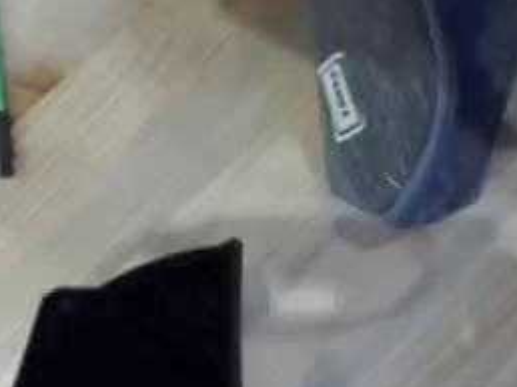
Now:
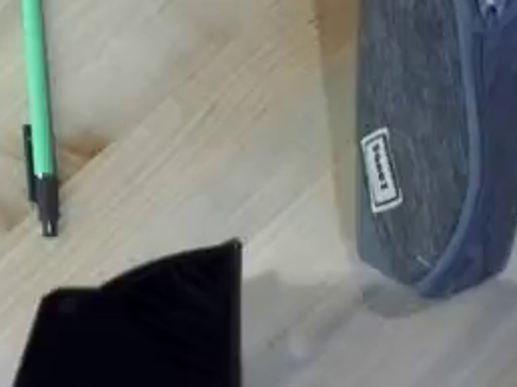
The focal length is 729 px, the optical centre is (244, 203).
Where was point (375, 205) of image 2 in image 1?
[338, 134]
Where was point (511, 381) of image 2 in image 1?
[483, 313]
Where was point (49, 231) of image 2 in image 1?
[4, 172]
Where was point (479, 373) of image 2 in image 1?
[451, 306]
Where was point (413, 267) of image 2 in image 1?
[383, 191]
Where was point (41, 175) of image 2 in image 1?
out of view
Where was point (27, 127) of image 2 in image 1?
out of view
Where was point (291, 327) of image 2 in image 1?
[260, 265]
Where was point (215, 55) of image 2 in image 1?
out of view
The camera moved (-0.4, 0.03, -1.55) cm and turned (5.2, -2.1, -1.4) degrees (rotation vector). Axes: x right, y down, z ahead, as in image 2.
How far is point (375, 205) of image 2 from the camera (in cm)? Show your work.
In image 1: (338, 134)
Lens distortion: small
With the camera's turn undone = (338, 134) rotated by (-5.2, 2.1, 1.4) degrees = (366, 203)
Disparity in x = 366 - 375 = -9 px, too small to triangulate
Estimated depth ≈ 34.9 cm
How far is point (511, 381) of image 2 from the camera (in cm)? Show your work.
In image 1: (483, 313)
Lens distortion: small
With the camera's turn undone = (483, 313) rotated by (-5.2, 2.1, 1.4) degrees = (514, 390)
Disparity in y = 390 - 381 = 9 px, too small to triangulate
Estimated depth ≈ 36.2 cm
